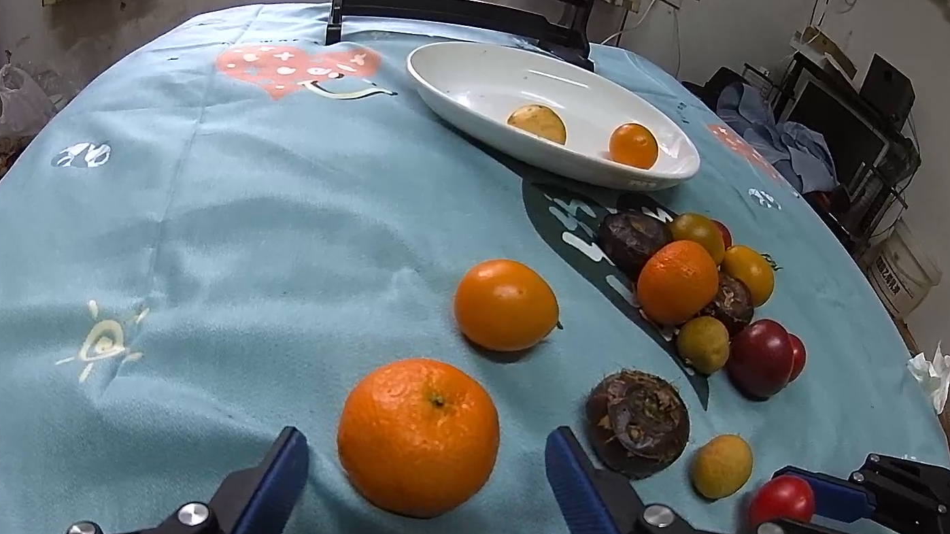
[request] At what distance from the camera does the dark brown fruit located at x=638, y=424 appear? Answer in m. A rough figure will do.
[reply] about 0.13 meters
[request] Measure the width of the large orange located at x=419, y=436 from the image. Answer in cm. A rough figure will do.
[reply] about 4 centimeters
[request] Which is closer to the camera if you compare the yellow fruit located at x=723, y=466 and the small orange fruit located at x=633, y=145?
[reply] the yellow fruit
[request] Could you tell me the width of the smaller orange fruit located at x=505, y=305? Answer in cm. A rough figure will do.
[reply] about 4 centimeters
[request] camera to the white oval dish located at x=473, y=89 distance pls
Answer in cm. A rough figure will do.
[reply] about 33 centimeters
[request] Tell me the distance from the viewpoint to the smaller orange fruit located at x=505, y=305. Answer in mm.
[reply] about 145 millimeters
